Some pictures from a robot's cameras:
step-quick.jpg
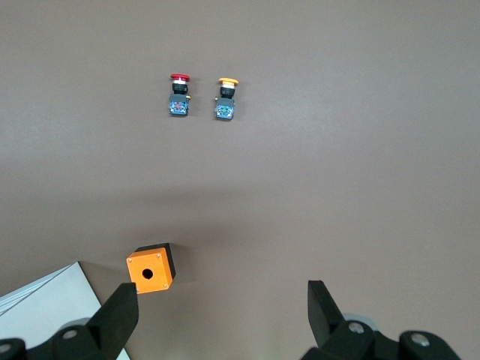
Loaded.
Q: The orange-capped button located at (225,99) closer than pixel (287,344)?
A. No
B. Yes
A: B
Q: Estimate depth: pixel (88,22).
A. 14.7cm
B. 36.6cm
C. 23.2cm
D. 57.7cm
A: D
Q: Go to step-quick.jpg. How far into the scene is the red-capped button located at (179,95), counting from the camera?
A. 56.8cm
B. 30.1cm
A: A
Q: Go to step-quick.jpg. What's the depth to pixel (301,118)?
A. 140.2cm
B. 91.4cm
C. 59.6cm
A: C
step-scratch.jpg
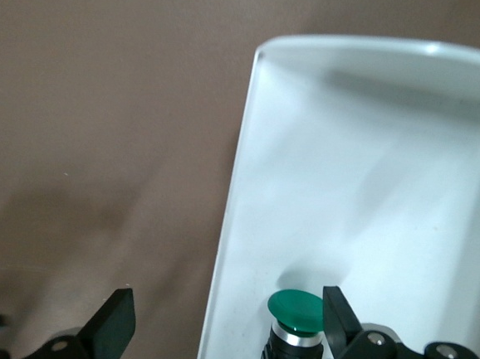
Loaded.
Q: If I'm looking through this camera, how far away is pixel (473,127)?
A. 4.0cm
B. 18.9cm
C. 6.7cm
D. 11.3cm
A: B
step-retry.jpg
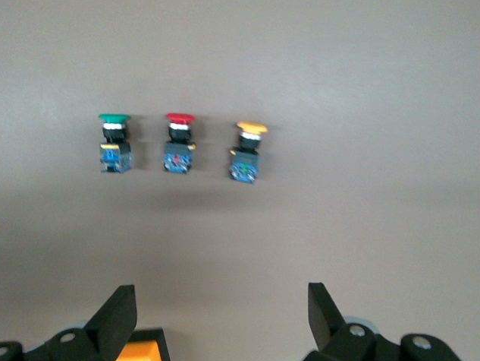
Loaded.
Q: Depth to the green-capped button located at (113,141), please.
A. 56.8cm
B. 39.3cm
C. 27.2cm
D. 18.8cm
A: B
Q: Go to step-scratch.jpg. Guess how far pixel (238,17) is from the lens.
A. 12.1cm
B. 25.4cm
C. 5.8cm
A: B
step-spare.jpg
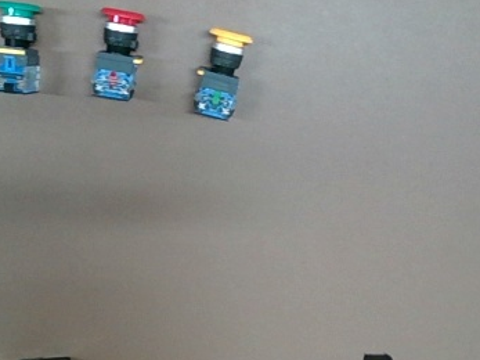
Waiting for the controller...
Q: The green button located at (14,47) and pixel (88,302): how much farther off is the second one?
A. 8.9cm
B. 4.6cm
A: A
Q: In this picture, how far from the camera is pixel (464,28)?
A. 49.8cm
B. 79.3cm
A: A
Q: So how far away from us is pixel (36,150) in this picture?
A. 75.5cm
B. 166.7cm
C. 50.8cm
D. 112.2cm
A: C
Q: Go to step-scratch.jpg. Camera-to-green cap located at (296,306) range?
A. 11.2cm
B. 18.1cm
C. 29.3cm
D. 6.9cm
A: B
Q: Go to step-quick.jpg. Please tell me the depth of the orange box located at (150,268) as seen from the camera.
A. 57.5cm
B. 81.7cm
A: A
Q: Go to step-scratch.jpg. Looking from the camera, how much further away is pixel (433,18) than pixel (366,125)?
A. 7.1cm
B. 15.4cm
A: A
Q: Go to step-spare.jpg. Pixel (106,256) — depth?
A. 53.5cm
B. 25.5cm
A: A
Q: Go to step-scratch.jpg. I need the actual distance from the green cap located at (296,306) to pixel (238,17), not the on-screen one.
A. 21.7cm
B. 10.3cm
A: A
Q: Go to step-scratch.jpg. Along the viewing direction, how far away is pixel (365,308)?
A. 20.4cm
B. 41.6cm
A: A
